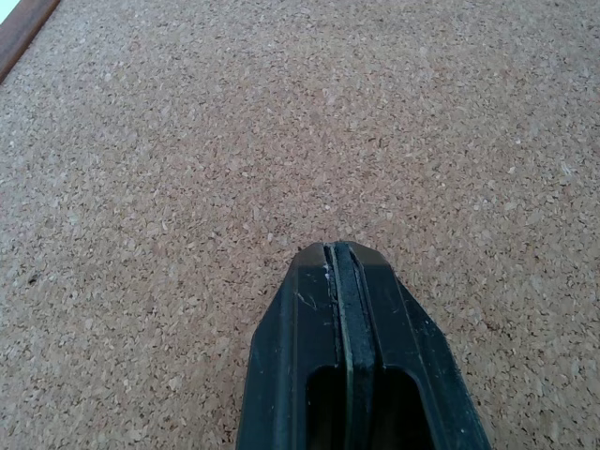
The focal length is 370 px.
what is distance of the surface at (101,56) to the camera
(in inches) Maybe 6.2 in.
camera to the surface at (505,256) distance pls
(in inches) Estimated at 4.1 in.
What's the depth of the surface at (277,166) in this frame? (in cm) Roughly 12.5 cm.
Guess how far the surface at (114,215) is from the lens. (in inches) The surface at (114,215) sits about 4.7 in away.
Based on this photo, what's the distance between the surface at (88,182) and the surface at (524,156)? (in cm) 14.7 cm or so.
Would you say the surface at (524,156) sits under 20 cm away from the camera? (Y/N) Y
